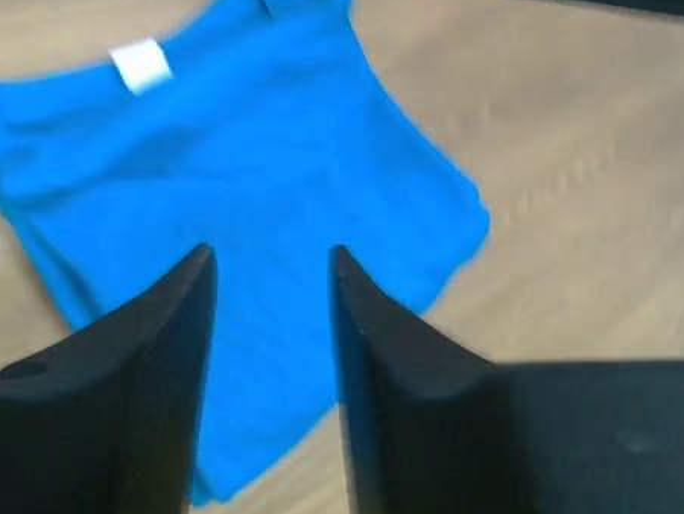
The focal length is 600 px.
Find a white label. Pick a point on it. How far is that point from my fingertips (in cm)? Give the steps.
Where the fingertips would meet: at (268, 258), depth ≈ 14.9 cm
White label: at (140, 61), depth ≈ 28.8 cm
Ahead = object depth − fingertip depth = 28.8 − 14.9 = 13.9 cm
Right of the fingertips ≈ -6.8 cm
Down from the fingertips ≈ -7.8 cm
Straight-line distance = √(ahead² + right² + down²) = √(13.9² + (-6.8)² + (-7.8)²) = 17.3 cm
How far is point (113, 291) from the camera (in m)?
0.257
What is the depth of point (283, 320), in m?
0.291
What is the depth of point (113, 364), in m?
0.076
